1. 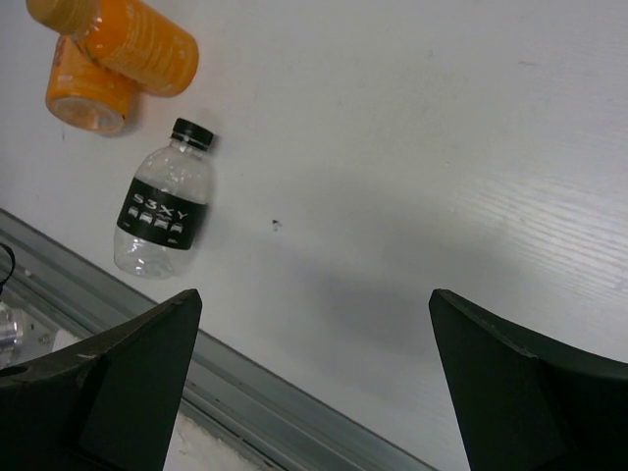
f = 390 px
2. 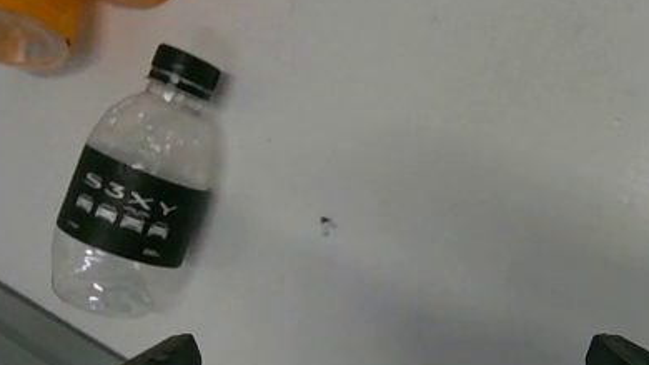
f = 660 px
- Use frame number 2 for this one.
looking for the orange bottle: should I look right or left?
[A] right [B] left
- B
